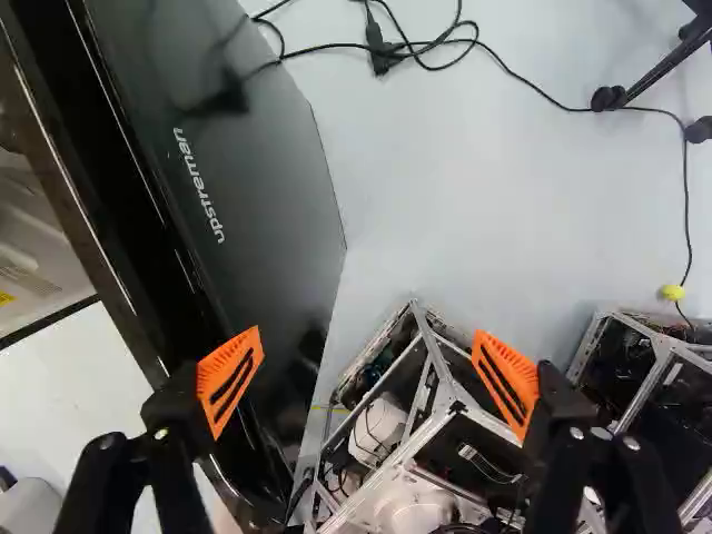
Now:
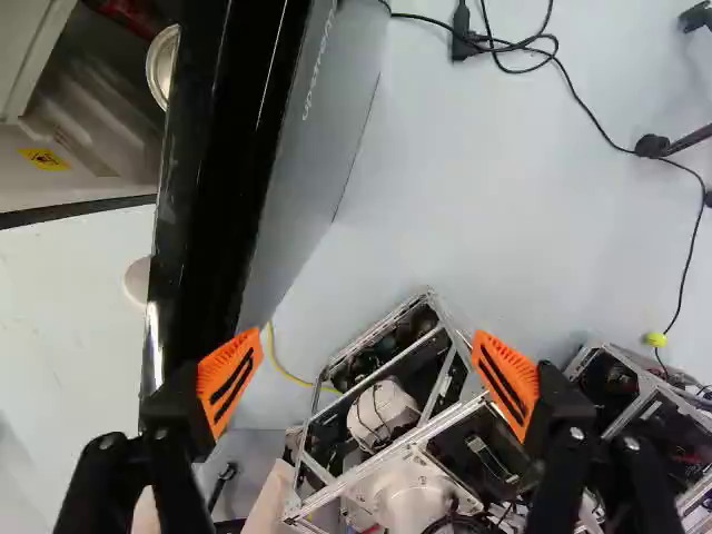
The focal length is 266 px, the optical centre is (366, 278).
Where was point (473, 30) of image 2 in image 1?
[388, 41]
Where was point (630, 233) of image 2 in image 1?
[611, 190]
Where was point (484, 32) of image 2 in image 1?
[400, 40]
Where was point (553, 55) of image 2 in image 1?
[475, 39]
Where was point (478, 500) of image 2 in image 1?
[484, 506]
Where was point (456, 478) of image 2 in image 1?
[455, 489]
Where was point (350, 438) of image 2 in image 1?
[356, 461]
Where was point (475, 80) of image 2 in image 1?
[406, 87]
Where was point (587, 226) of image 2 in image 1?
[562, 195]
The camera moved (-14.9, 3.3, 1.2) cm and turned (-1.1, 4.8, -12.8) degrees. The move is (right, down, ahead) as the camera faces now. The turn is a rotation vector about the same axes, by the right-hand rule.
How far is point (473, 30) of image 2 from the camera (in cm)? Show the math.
Match in image 1: (388, 41)
Lens distortion: small
Corrected for the turn = (388, 41) rotated by (1.1, -4.8, 12.8) degrees = (419, 43)
Disparity in x = 419 − 473 = -54 px
Pixels from centre = 419 − 366 = 53 px
Depth = (focal length × move right − pixels from centre × move ahead) / disparity = (266 × (-14.9) − 53 × 1.2) / (-54) = (-3963.4 − 63.6) / (-54) = -4027 / (-54) = 74.6 cm
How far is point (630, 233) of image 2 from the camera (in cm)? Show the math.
Match in image 1: (611, 190)
Lens distortion: small
Corrected for the turn = (611, 190) rotated by (1.1, -4.8, 12.8) degrees = (586, 241)
Disparity in x = 586 − 630 = -44 px
Pixels from centre = 586 − 366 = 220 px
Depth = (focal length × move right − pixels from centre × move ahead) / disparity = (266 × (-14.9) − 220 × 1.2) / (-44) = (-3963.4 − 264) / (-44) = -4227.4 / (-44) = 96.1 cm
